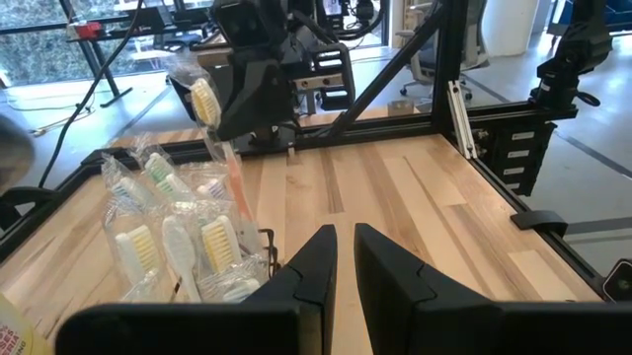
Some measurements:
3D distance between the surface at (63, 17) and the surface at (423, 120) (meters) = 4.94
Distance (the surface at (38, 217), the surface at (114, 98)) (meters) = 3.99
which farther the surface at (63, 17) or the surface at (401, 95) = surface at (63, 17)
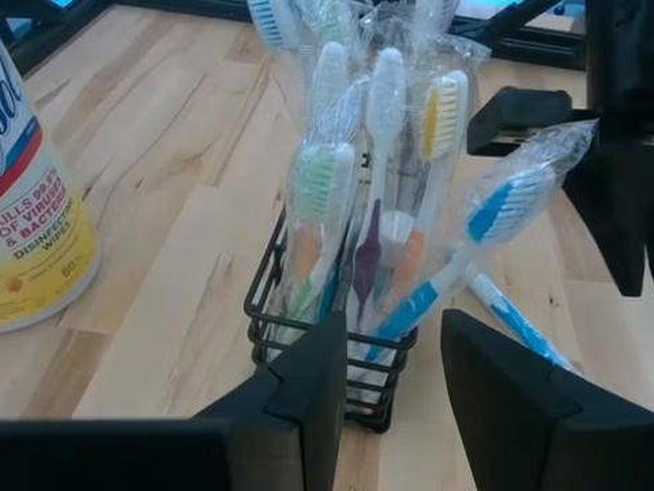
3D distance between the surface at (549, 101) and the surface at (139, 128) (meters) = 0.37
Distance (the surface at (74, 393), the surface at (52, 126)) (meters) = 0.28
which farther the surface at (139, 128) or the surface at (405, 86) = surface at (139, 128)
